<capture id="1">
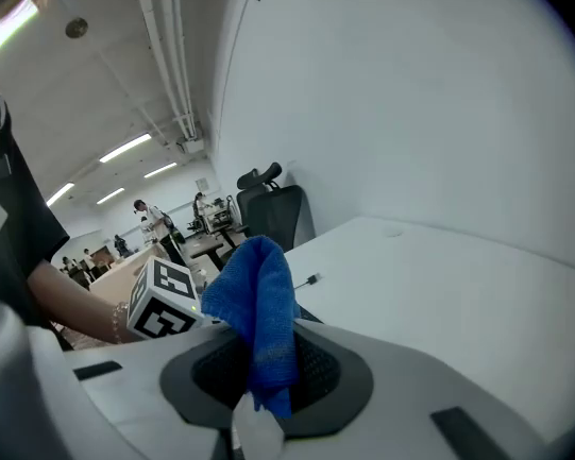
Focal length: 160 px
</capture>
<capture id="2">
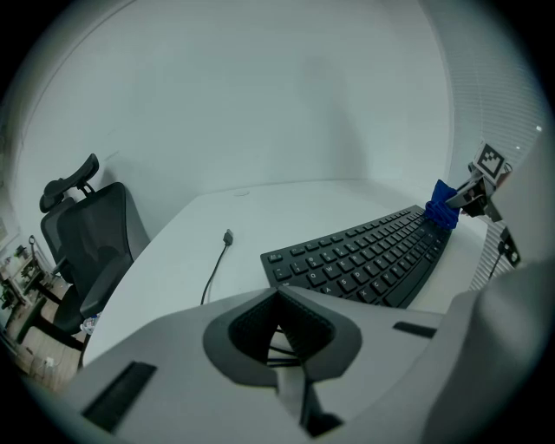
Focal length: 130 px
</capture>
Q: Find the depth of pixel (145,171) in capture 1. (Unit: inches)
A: 143.3
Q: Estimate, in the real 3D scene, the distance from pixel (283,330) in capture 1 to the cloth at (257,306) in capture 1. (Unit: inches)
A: 0.8
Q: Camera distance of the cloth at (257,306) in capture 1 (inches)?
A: 3.6
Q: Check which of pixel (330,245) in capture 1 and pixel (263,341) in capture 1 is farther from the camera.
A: pixel (330,245) in capture 1
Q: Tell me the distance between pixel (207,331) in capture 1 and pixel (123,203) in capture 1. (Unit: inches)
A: 237.2
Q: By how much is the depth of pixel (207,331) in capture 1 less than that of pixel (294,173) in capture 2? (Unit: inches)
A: 18.7
